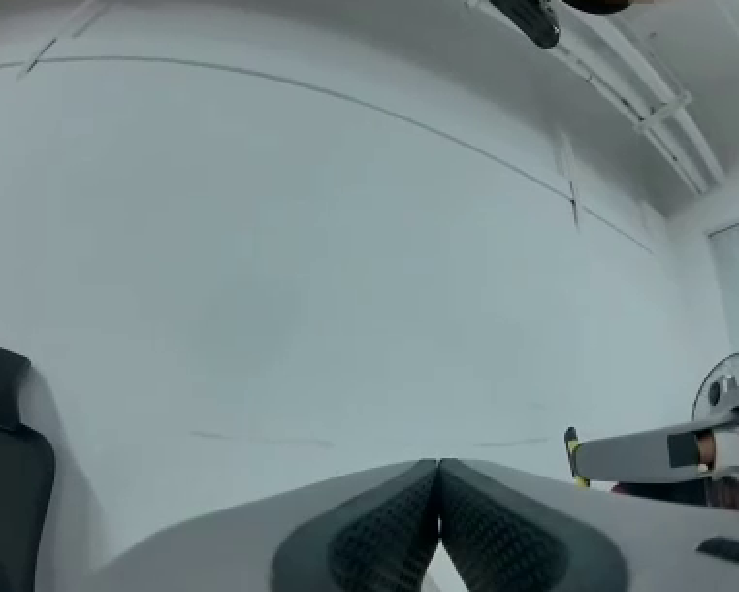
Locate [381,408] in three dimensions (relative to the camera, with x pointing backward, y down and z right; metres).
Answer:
(-0.698, 0.279, 0.023)

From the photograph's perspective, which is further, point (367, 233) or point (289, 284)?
point (367, 233)

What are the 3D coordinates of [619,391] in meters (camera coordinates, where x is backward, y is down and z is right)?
(-0.968, 0.423, 1.108)

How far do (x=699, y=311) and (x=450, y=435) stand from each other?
225.5 centimetres

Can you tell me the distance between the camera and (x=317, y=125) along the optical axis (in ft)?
2.924

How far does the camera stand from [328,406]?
66.7 cm

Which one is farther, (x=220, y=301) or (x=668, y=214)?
(x=668, y=214)

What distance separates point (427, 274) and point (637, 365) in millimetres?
1241

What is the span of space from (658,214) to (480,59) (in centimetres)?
189.4

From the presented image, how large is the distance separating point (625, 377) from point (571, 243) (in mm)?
702

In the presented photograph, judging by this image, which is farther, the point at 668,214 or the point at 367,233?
the point at 668,214

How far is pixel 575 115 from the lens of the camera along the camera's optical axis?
157.3cm

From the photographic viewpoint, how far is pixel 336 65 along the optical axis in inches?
39.28

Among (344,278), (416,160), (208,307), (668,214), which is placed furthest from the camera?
(668,214)

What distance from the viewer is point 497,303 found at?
35.16 inches

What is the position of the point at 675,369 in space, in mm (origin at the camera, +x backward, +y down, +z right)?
(-1198, 451, 1931)

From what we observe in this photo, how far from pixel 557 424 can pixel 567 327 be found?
384mm

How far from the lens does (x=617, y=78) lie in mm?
954

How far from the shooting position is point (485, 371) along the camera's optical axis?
2.654 feet

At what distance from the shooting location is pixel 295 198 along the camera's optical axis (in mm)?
801

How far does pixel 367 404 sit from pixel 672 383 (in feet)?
6.244

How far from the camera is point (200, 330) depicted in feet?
2.115

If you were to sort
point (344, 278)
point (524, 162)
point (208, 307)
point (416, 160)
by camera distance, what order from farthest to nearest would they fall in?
point (524, 162) > point (416, 160) > point (344, 278) > point (208, 307)
